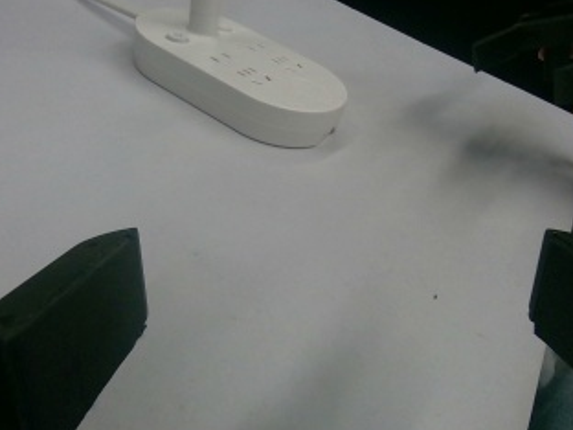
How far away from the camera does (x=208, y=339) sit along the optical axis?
0.543 ft

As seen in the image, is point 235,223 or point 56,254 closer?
point 56,254

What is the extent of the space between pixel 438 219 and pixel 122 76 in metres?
0.249

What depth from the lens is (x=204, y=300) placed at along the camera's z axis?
0.178 metres

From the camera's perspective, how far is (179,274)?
0.185 metres

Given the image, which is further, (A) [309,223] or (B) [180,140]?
(B) [180,140]

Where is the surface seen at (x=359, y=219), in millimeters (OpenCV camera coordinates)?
(45, 3, 245)

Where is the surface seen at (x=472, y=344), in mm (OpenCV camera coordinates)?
(94, 65, 196)

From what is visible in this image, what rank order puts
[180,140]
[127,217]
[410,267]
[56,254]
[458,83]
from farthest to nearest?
[458,83] > [180,140] > [410,267] > [127,217] > [56,254]

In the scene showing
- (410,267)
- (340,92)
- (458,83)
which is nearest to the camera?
(410,267)

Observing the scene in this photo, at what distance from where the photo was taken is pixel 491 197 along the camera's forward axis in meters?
0.302

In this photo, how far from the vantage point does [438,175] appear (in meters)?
0.306

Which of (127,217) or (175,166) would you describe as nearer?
(127,217)

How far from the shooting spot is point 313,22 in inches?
19.55

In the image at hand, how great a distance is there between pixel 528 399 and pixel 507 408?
0.045 ft

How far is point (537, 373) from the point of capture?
0.631ft

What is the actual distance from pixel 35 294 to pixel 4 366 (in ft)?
0.038

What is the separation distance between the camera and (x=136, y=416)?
0.456 feet

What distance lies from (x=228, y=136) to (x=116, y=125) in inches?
2.78

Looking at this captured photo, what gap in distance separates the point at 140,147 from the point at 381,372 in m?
0.184

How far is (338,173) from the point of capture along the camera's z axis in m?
0.274

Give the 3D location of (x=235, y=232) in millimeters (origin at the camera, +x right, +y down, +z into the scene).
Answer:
(-27, 9, 213)

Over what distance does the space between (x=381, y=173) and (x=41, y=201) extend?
0.690ft
